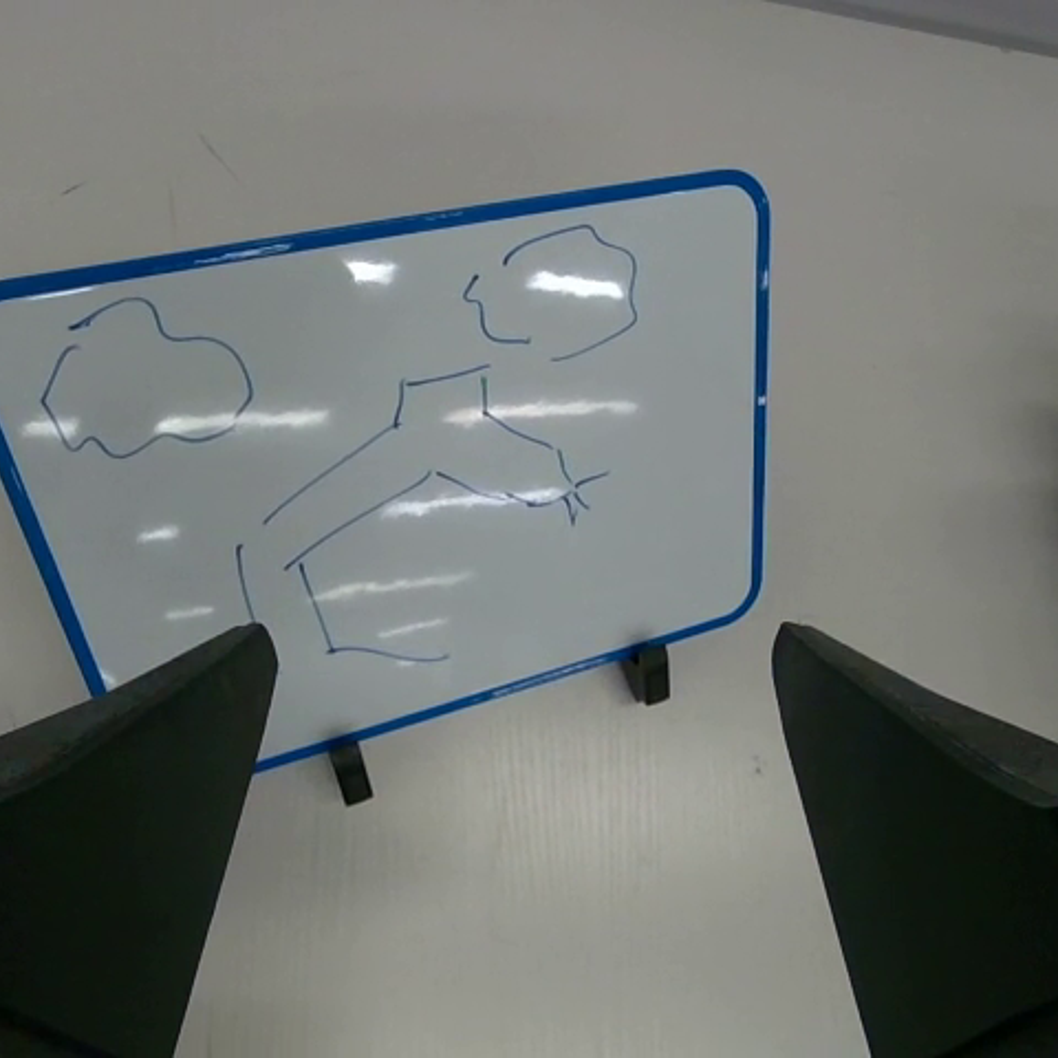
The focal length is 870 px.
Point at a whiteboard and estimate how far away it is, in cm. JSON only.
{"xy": [444, 446], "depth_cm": 33.7}
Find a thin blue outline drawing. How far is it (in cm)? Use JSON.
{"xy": [80, 325], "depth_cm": 27.4}
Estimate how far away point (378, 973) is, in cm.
38.2
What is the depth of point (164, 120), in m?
0.470
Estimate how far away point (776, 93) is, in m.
0.557
